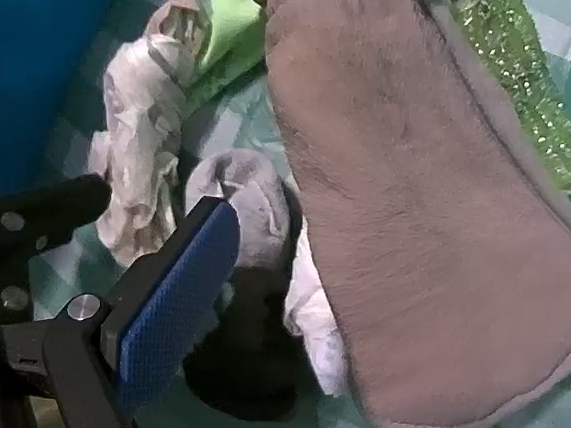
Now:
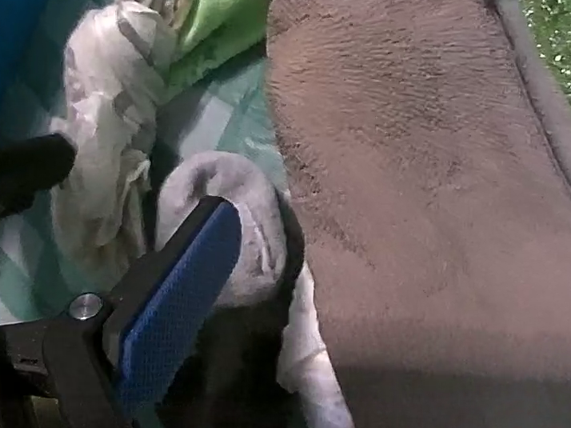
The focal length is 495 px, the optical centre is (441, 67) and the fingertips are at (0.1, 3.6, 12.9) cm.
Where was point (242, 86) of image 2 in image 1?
[248, 97]
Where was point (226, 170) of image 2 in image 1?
[239, 159]
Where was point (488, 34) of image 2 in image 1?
[425, 34]
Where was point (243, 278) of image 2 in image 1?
[256, 238]
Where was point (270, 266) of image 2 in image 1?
[277, 229]
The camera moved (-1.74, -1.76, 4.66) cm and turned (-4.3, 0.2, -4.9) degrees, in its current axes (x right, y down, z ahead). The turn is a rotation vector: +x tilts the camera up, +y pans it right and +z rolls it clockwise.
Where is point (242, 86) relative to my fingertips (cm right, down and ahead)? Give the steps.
Match in image 1: (248, 97)
Lens distortion: large, but it has little effect on this depth
Without the rotation = (248, 97) rotated by (4.3, -0.2, 4.9) degrees = (246, 43)
Disparity in y = 43 - 86 = -43 px
Pixels from centre = 43 - 67 = -24 px
Depth = (focal length · move down - pixels from centre · move ahead) / disparity = (495 · (-1.76) - (-24) · 4.66) / (-43) = (-871.2 - (-111.84)) / (-43) = -759.36 / (-43) = 17.7 cm
Right of the camera ≈ -7.5 cm
Down from the camera ≈ 0.7 cm
Offset = (right, down, depth) - fingertips = (-7.5, 0.7, 17.7) - (0.1, 3.6, 12.9) = (-7.6, -2.9, 4.8) cm
Between the fingers? no
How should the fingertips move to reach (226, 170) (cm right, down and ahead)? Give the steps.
Match in image 1: (239, 159)
Lens distortion: large, but it has little effect on this depth
Without the rotation = (239, 159) rotated by (4.3, -0.2, 4.9) degrees = (233, 104)
Disparity in y = 104 - 170 = -66 px
Pixels from centre = 104 - 67 = 37 px
Depth = (focal length · move down - pixels from centre · move ahead) / disparity = (495 · (-1.76) - 37 · 4.66) / (-66) = (-871.2 - 172.42) / (-66) = -1043.62 / (-66) = 15.8 cm
Right of the camera ≈ -7.5 cm
Down from the camera ≈ 3.6 cm
Offset = (right, down, depth) - fingertips = (-7.5, 3.6, 15.8) - (0.1, 3.6, 12.9) = (-7.6, 0.0, 2.9) cm
Between the fingers? no
